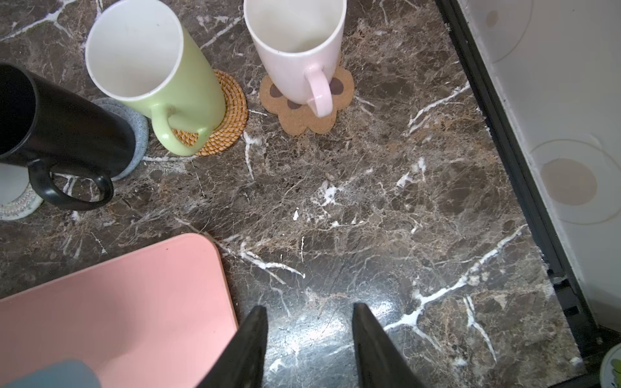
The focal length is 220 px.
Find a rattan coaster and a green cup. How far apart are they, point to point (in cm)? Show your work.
Rattan coaster: pixel (227, 132), depth ≈ 27.3 cm
Green cup: pixel (147, 65), depth ≈ 21.8 cm
Difference across the image ≈ 7.7 cm
Depth difference = 27.3 − 21.8 = 5.5 cm
Straight-line distance = √(difference across the image² + depth difference²) = √(7.7² + 5.5²) = 9.5 cm
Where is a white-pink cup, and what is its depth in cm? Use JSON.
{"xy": [296, 28], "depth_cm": 22.4}
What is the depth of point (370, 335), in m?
0.07
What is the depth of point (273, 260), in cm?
26.2
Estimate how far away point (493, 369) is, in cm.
24.1
